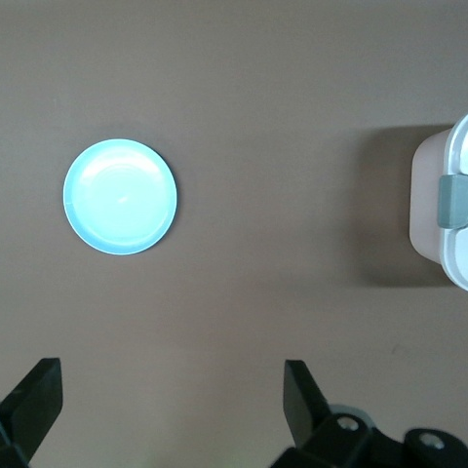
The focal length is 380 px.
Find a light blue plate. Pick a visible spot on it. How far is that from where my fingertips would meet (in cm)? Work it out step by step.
Where the fingertips would meet: at (172, 381), depth ≈ 16.4 cm
Light blue plate: at (120, 200), depth ≈ 62.3 cm
Forward = object depth − fingertip depth = 62.3 − 16.4 = 45.9 cm
Right of the fingertips ≈ -11.4 cm
Down from the fingertips ≈ -12.5 cm
Total distance = √(forward² + right² + down²) = √(45.9² + (-11.4)² + (-12.5)²) = 48.9 cm
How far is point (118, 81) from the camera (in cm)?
60.0
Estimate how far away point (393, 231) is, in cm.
61.0
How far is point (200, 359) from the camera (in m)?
0.66
